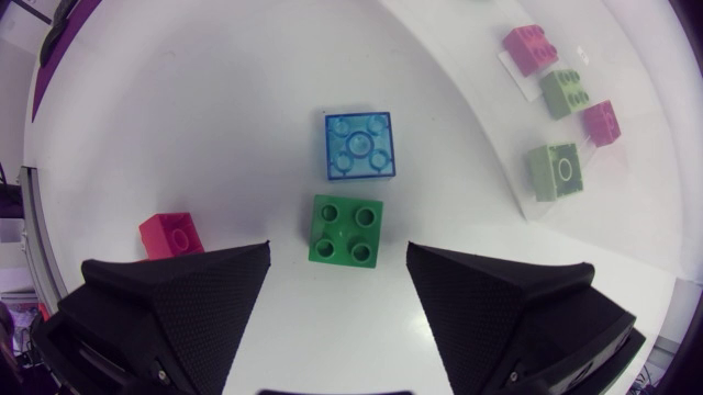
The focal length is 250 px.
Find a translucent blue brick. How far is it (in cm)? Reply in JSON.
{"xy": [358, 144], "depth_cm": 11.5}
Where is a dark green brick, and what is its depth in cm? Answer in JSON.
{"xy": [347, 230], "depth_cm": 11.1}
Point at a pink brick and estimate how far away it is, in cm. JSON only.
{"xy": [531, 48], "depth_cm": 11.1}
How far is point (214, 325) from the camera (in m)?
0.061
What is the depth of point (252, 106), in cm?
13.8
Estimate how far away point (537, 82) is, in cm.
12.9
